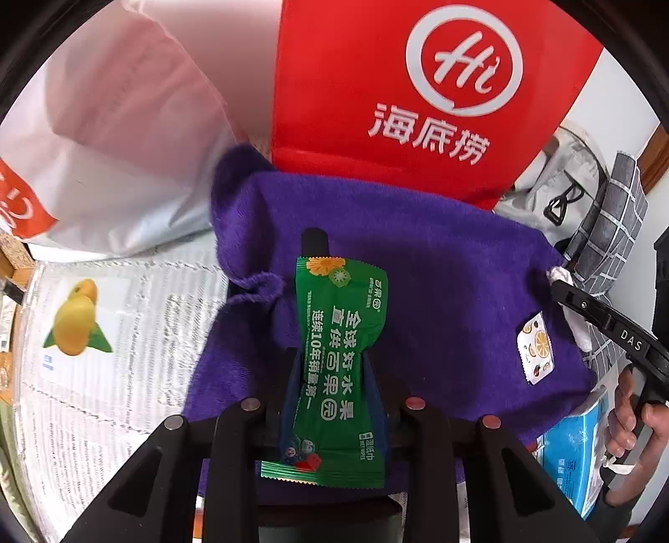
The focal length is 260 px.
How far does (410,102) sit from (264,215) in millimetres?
128

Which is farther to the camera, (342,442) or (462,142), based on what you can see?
(462,142)

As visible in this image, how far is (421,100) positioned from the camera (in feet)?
0.409

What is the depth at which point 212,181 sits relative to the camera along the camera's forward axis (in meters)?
0.158

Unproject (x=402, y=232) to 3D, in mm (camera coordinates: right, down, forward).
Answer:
(61, -49, 208)

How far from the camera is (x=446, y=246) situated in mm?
219

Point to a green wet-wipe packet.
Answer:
[339,368]

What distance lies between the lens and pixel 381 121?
14.4 centimetres

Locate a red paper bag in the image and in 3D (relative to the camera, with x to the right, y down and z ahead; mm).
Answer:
(397,84), at (41, -127, 116)

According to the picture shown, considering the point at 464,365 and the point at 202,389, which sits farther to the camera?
the point at 464,365

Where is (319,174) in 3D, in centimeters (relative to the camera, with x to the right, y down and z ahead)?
(-0.9, -9.1, 18.7)

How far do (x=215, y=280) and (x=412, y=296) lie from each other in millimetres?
147

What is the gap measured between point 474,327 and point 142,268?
0.273 m

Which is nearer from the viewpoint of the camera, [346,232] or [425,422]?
[425,422]

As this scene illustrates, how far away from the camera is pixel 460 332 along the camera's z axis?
0.614 feet

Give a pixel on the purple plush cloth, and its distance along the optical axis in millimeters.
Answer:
(439, 272), 207 millimeters

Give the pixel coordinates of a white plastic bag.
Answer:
[105, 146]

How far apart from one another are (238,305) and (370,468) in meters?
0.097

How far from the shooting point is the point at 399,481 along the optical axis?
10.5 cm

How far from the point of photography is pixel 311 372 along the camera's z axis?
114mm

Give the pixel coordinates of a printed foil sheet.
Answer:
(105, 355)

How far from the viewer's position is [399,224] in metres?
0.205
